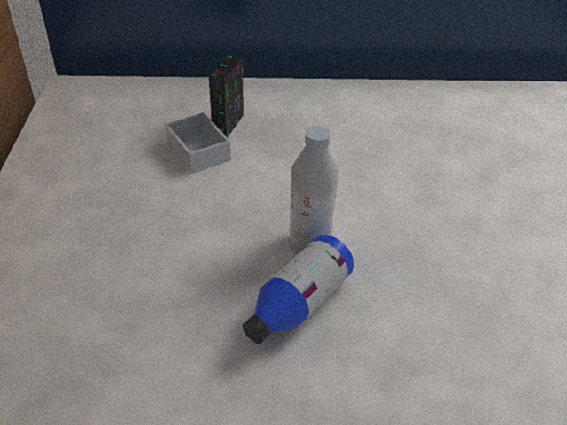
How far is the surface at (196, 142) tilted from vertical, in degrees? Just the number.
90
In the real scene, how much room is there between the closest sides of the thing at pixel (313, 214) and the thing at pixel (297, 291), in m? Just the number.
0.005
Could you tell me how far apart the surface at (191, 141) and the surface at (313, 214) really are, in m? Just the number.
0.324
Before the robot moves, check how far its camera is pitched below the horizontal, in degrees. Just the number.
42
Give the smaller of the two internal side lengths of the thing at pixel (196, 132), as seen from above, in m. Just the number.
0.060
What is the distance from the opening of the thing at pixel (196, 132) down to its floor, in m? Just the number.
0.033
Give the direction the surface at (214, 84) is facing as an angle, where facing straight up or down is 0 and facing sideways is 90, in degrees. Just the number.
90
